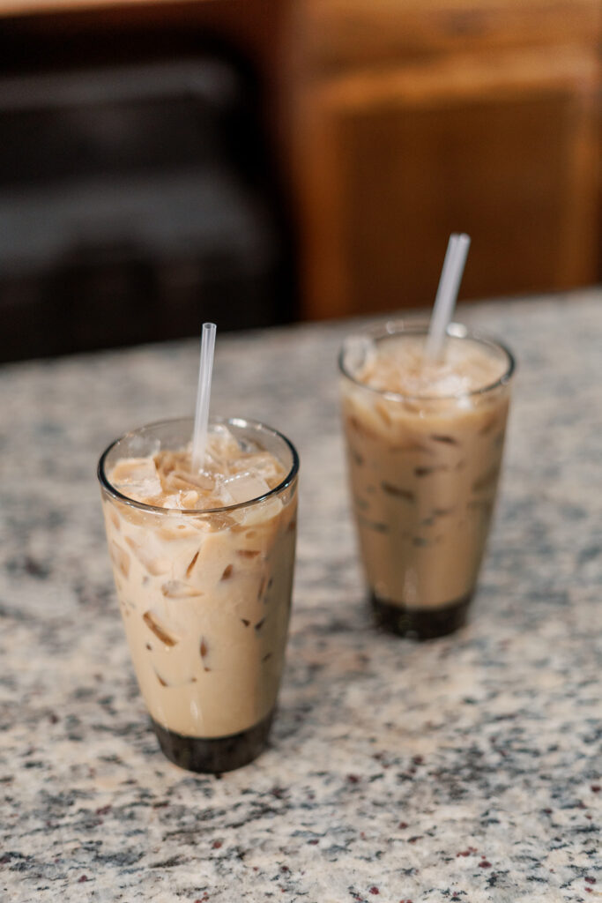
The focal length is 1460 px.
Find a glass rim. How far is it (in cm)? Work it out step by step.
Pixel: (199, 511)
Edge pixels: (99, 477), (299, 458)
Size in the image = sqrt((299 - 99)**2 + (477 - 458)**2) = 201 px
Actual size ~ 8.7 cm
Depth = focal length * actual size / size in the image = 1460 * 8.7 / 201 = 63.2 cm
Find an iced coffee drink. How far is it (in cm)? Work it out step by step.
Pixel: (204, 579)
Edge pixels: (190, 422), (215, 769)
Size in the image = sqrt((215 - 190)**2 + (769 - 422)**2) = 348 px
Actual size ~ 15.3 cm
Depth = focal length * actual size / size in the image = 1460 * 15.3 / 348 = 64.2 cm
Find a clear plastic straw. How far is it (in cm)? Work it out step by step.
Pixel: (203, 396)
Edge pixels: (196, 469), (211, 324)
Size in the image = sqrt((211 - 196)**2 + (469 - 324)**2) = 146 px
Actual size ~ 6.4 cm
Depth = focal length * actual size / size in the image = 1460 * 6.4 / 146 = 64.0 cm
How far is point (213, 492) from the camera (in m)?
0.63
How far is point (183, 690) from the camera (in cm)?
65.5
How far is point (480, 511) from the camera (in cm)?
74.2
